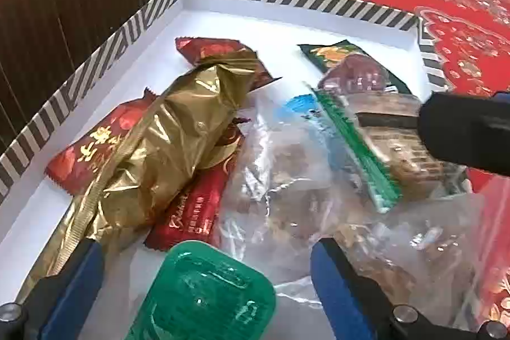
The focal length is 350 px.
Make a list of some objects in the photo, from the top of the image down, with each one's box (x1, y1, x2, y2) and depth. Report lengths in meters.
red snack packet: [175, 37, 276, 90]; 0.228 m
green snack package: [299, 40, 412, 95]; 0.236 m
gold foil package: [19, 49, 260, 299]; 0.149 m
red snack packet: [46, 89, 156, 195]; 0.172 m
green snack package: [312, 90, 401, 213]; 0.102 m
clear plastic snack bag: [216, 108, 356, 285]; 0.129 m
red snack packet: [144, 122, 243, 251]; 0.159 m
clear plastic snack bag: [333, 194, 482, 325]; 0.102 m

